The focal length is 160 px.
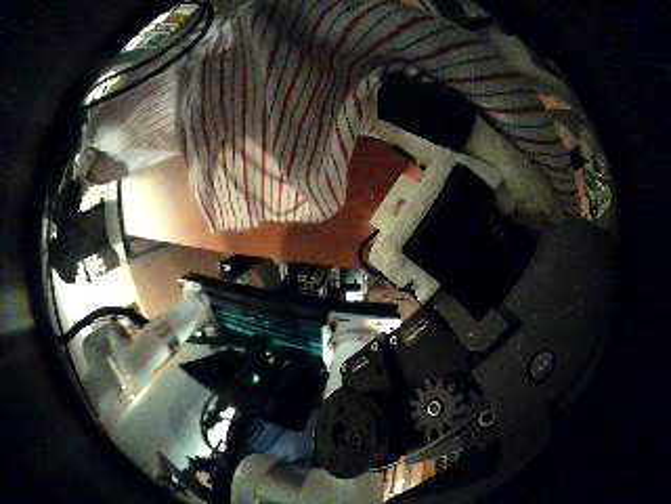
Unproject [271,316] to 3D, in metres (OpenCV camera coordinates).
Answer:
(-0.124, 0.145, 0.310)

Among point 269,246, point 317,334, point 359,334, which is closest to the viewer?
point 269,246

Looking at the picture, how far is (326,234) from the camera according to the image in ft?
0.569

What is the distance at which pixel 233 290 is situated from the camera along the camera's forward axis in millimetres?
324

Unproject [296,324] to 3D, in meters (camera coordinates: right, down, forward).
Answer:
(-0.068, 0.156, 0.301)

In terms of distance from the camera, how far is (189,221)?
216 mm

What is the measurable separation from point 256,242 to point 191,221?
14.8 centimetres

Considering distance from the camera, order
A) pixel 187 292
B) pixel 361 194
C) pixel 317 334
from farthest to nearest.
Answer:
pixel 187 292
pixel 317 334
pixel 361 194

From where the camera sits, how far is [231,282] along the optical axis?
0.356 m

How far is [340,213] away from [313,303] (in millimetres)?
196

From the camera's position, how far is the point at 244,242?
20.1cm

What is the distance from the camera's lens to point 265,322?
321 millimetres

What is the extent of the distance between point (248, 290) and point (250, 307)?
38 mm

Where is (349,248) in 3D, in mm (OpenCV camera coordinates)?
(21, 1, 173)

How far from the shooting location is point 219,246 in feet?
0.705

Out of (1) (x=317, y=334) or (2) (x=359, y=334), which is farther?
(1) (x=317, y=334)

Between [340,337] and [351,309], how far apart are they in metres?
0.057

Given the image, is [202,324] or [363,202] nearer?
[363,202]

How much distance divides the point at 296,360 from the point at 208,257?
55.57 inches

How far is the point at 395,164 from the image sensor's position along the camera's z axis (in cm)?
13.7

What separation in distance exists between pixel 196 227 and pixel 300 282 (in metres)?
0.221

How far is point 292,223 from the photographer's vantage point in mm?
178

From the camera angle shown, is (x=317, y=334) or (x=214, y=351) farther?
(x=214, y=351)
